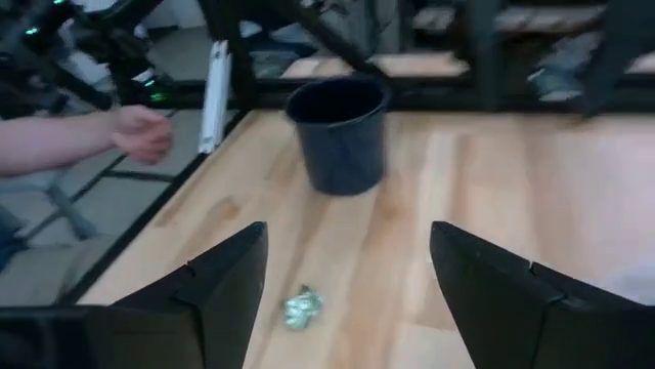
What distance is the black cup at (338, 106) from the camera at, in centimetres?

34.9 cm

